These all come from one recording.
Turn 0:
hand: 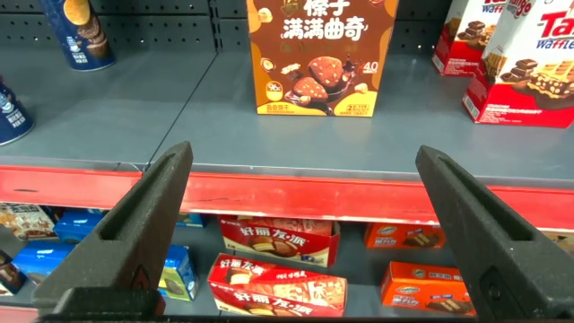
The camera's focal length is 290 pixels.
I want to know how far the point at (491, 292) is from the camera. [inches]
3.2 inches.
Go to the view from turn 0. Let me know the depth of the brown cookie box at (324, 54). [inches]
11.7 inches.
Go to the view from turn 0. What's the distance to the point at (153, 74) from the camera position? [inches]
17.7 inches.
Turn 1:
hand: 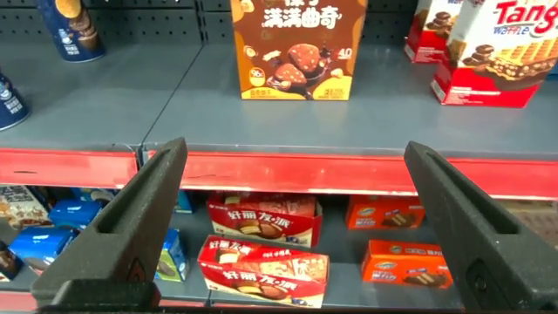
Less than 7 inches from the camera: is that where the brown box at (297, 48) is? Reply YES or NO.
NO.
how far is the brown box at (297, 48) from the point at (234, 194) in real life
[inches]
16.2 inches.
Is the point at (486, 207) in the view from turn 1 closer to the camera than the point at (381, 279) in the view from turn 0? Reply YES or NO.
YES.
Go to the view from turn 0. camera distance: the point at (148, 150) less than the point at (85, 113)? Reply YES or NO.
YES.
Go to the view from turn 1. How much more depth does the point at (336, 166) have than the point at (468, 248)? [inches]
8.2 inches.
